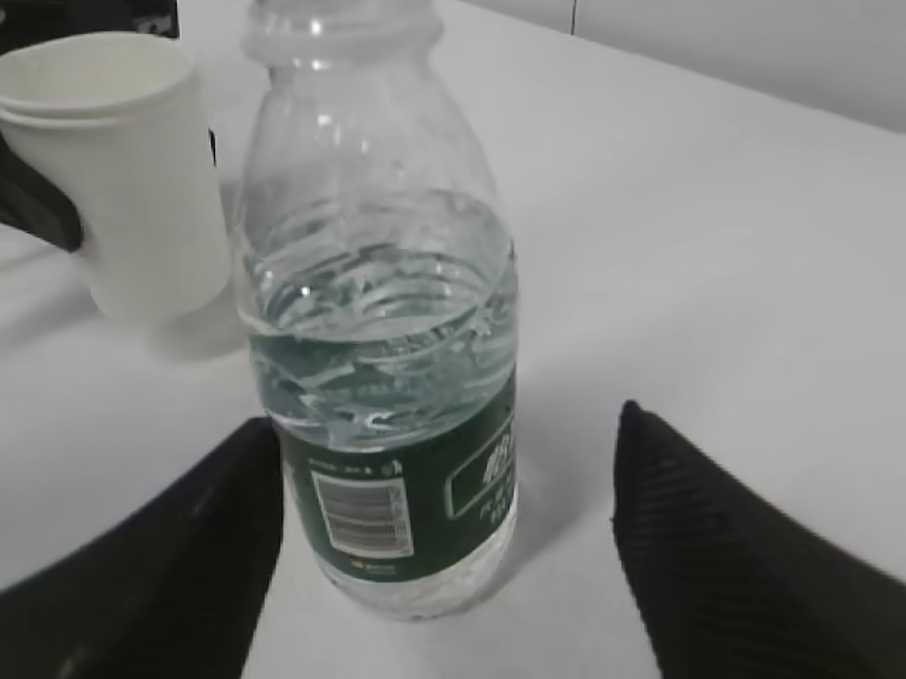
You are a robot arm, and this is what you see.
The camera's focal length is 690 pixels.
the bottle near column 382, row 368 lateral side: Left.
the bottle near column 382, row 368 distance along gripper axis: 24 mm.
